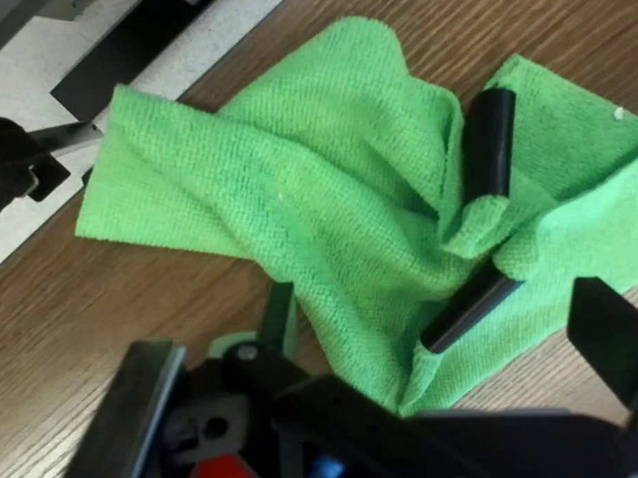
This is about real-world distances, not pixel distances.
A straight line from point (x=241, y=109) to point (x=439, y=19) would be 88 mm long.
The image puts point (x=241, y=109) at a depth of 208 mm.
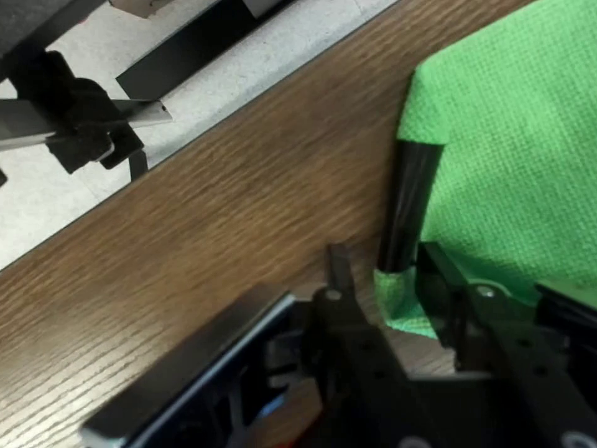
A straight line from point (x=433, y=429) to point (x=542, y=400) would be 24 mm long.
The image puts point (x=468, y=40) at a depth of 158 mm.
